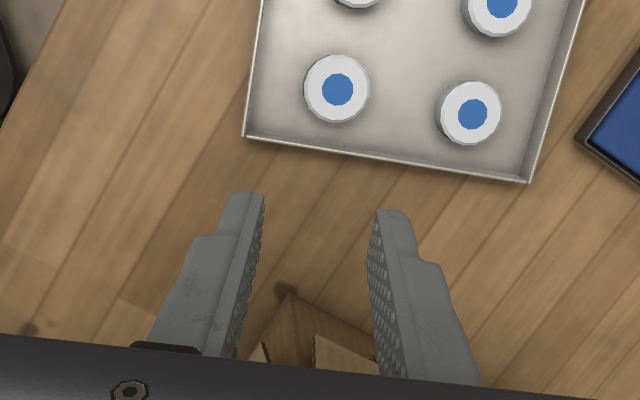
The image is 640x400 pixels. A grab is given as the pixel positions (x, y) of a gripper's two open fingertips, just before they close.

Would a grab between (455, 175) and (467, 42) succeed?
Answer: No

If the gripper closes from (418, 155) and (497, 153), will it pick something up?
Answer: No

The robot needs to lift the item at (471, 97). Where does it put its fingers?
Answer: [[426, 138], [501, 84]]

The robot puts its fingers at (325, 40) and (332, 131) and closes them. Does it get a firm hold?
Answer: Yes

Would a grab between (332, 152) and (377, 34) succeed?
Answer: No

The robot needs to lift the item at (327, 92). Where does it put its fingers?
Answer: [[336, 131], [338, 40]]

